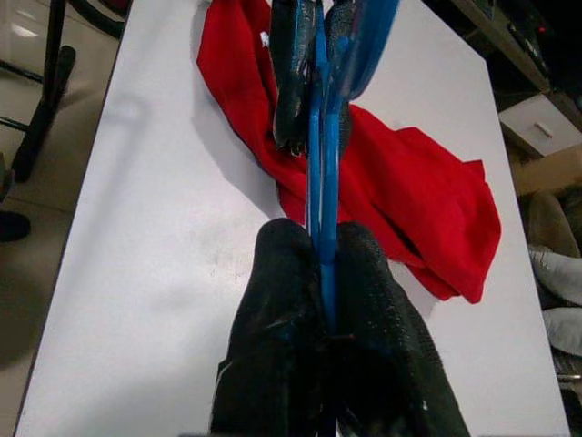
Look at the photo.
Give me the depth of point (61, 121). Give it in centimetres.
88.7
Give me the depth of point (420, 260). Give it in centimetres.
34.9
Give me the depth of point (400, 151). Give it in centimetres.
33.9
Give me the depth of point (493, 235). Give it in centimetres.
35.8
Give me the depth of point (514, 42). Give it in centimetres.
120.8
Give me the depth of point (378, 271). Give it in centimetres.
7.0
